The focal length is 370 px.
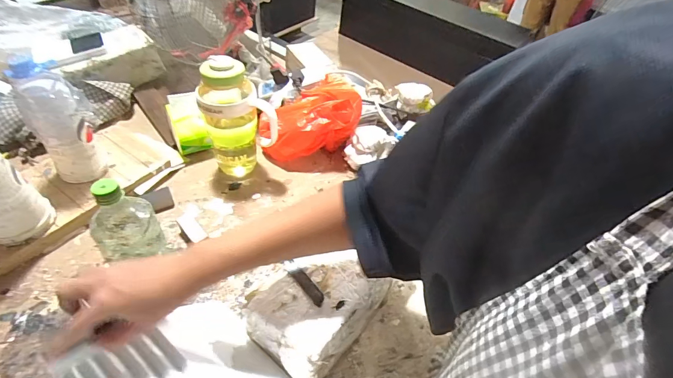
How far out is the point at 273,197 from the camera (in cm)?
70.0

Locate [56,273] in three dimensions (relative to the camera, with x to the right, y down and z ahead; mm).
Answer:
(-431, 130, 563)

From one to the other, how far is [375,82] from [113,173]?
0.577 m

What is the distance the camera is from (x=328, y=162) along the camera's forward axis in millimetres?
772

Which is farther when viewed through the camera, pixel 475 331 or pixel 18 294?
pixel 18 294

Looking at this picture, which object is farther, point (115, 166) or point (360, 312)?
point (115, 166)

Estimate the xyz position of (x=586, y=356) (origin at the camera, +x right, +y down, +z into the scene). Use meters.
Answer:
(0.121, 0.081, 0.178)

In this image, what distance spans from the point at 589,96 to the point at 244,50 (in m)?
0.932

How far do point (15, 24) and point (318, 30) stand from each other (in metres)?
1.858

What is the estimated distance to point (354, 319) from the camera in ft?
1.483

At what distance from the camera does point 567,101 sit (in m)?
0.193

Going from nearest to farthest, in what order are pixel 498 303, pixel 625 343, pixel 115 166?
pixel 625 343
pixel 498 303
pixel 115 166

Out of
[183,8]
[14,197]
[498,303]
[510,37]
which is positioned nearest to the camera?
[498,303]

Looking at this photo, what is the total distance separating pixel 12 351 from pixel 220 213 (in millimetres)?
330

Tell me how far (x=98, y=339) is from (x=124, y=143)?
1.532 feet

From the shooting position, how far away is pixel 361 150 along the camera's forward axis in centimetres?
74.0

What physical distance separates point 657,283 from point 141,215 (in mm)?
515

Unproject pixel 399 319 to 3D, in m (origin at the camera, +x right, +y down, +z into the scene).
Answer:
(0.092, 0.190, 0.532)

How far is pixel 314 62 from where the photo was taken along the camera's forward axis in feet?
3.219

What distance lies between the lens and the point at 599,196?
0.603ft

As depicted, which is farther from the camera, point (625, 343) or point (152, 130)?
point (152, 130)

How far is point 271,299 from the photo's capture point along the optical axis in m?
0.449

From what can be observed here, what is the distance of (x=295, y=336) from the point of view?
1.373 feet
